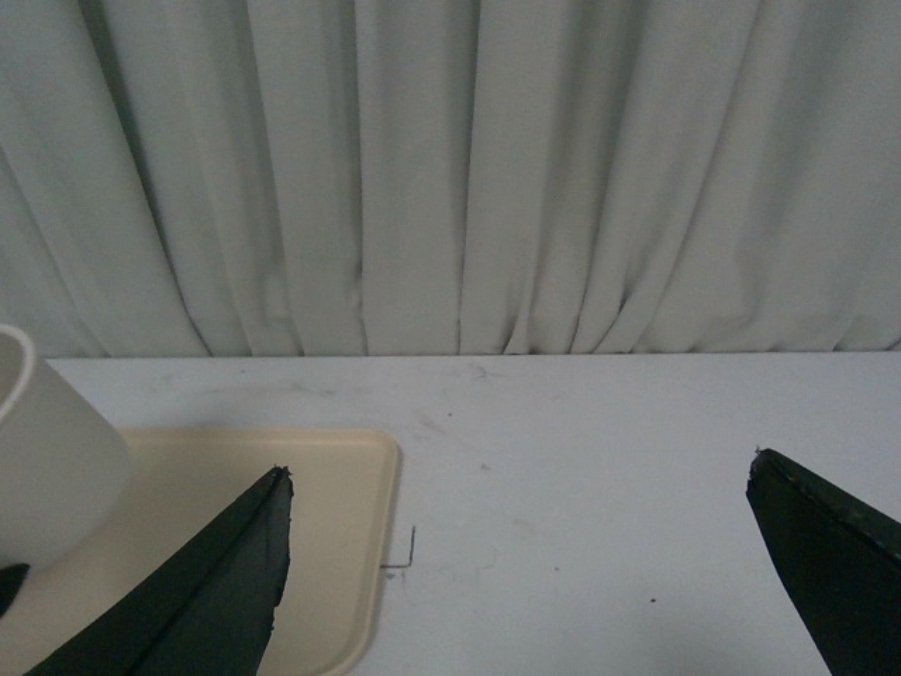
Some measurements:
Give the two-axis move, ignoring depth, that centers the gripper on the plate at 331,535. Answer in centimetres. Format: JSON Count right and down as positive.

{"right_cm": -9.7, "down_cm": 26.1}

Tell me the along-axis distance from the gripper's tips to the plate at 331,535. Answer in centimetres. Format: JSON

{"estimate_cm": 21.2}

